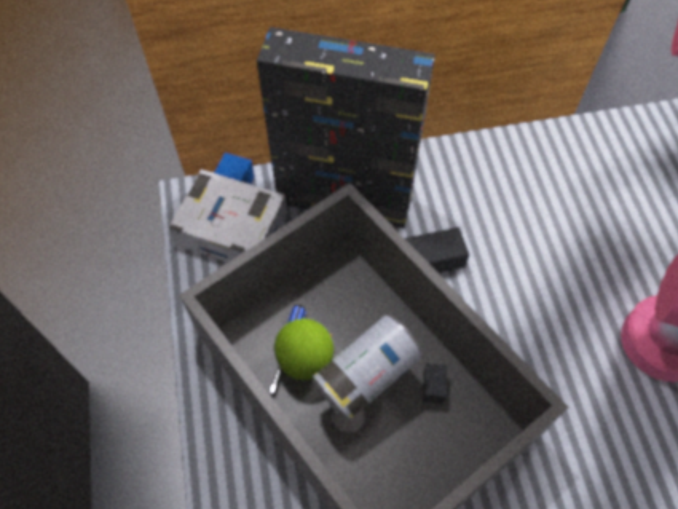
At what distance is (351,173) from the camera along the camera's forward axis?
907mm

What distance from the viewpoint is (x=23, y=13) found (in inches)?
91.11

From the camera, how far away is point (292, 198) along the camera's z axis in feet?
3.26

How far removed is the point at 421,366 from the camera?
885 millimetres

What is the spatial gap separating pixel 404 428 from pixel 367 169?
33.3cm

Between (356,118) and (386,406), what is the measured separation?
1.170 ft

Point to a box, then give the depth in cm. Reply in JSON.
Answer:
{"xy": [225, 216], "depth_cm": 94.8}

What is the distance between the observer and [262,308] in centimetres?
92.6

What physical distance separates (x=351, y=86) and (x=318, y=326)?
0.28 m

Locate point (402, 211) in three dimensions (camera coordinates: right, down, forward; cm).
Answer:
(8.9, -5.9, 95.5)

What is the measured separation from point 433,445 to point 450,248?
0.27 meters

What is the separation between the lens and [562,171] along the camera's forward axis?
1043 millimetres

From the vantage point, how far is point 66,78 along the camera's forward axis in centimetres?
216.6

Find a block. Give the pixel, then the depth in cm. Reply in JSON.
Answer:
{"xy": [434, 383], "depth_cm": 84.0}

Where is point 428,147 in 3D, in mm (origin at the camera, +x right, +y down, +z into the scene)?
(139, -165, 1067)

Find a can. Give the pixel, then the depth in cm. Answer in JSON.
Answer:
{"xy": [367, 366], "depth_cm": 77.1}

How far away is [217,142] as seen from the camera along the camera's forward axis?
1434mm
